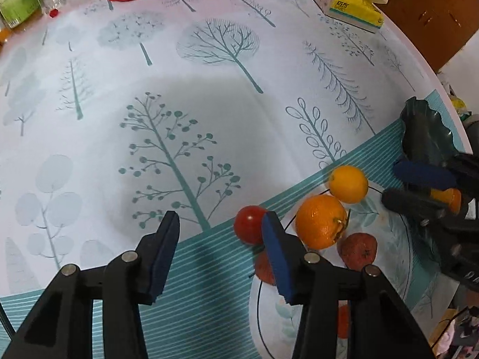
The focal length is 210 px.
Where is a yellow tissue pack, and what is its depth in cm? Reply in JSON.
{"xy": [339, 1], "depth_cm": 22.9}
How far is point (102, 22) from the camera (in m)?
0.209
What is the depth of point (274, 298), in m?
0.133
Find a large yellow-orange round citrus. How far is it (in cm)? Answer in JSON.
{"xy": [321, 215], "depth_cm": 12.6}
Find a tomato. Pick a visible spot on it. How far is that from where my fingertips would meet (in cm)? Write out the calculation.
Where the fingertips would meet: at (217, 218), depth ≈ 13.1 cm
Tomato: at (248, 218), depth ≈ 13.1 cm
Forward = object depth − fingertip depth = 13.1 − 13.1 = 0.0 cm
Right of the fingertips ≈ 2.0 cm
Down from the fingertips ≈ 0.0 cm
Total distance = √(forward² + right² + down²) = √(0.0² + 2.0² + 0.0²) = 2.0 cm
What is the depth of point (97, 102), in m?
0.169
